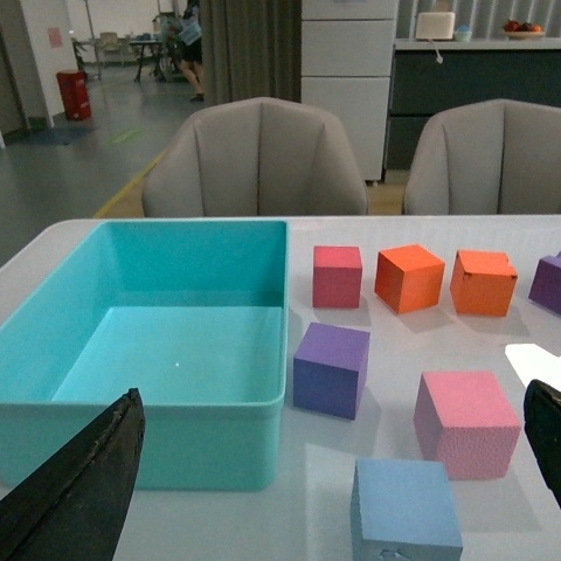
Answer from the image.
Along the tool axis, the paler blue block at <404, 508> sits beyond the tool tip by 10 cm.
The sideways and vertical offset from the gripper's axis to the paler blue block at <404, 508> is 7 cm to the right and 19 cm down.
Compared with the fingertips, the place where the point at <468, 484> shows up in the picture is lower.
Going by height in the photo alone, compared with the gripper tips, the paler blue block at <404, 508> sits lower.
